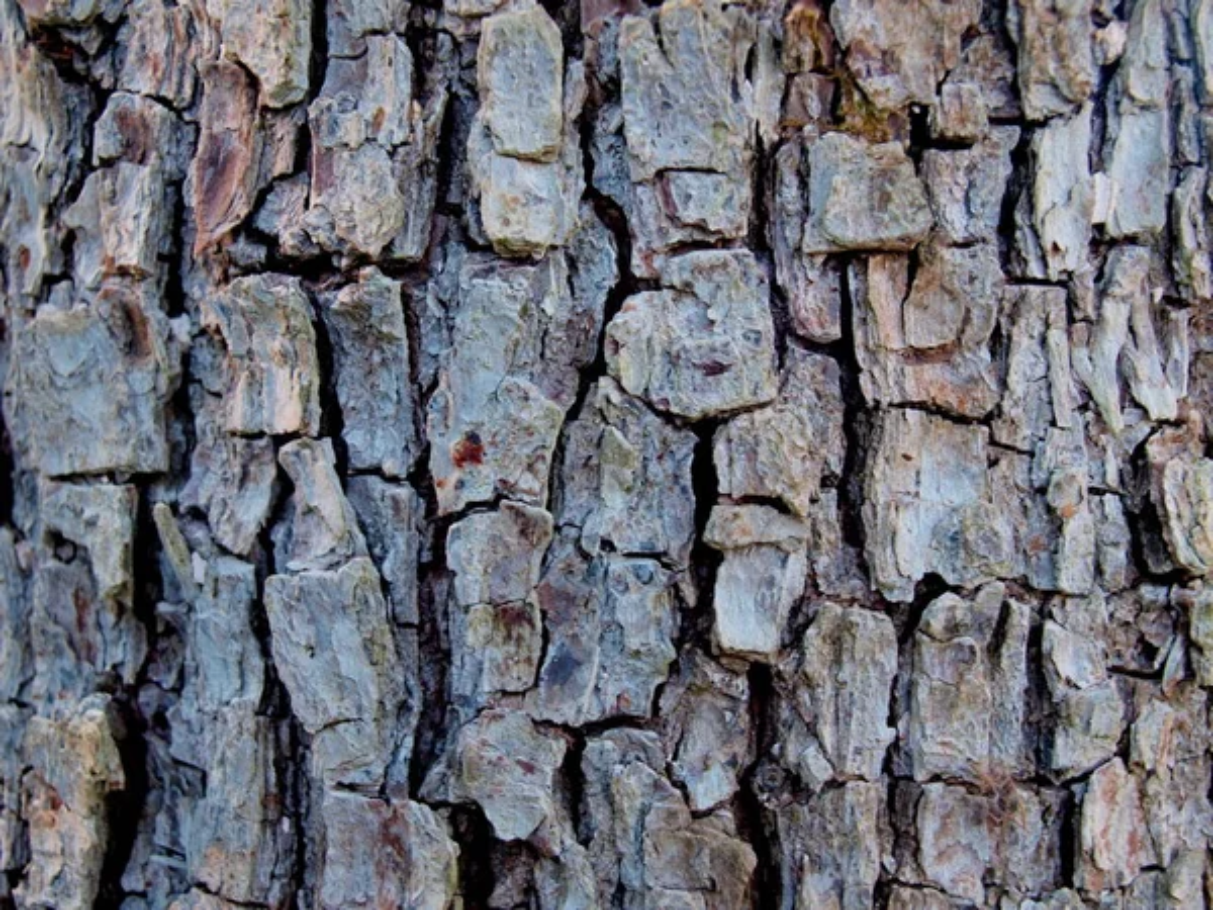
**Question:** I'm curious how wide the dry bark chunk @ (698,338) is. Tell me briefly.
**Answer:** The dry bark chunk @ (698,338) is roughly 4.0 cm across.

